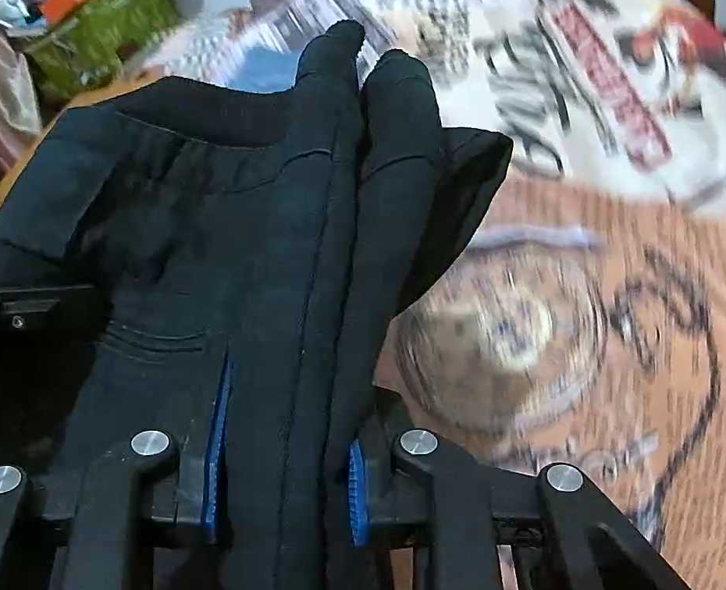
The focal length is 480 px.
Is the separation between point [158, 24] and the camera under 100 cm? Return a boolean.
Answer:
false
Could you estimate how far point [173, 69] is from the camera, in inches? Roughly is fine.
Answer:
Roughly 36 in from the viewpoint.
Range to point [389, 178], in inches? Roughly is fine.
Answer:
It's about 4 in away.
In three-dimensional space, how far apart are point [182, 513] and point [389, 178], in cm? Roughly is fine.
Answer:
Around 8 cm.
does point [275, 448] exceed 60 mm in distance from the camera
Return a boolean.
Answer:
true
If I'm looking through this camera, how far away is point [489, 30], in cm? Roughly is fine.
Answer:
Maybe 51 cm.
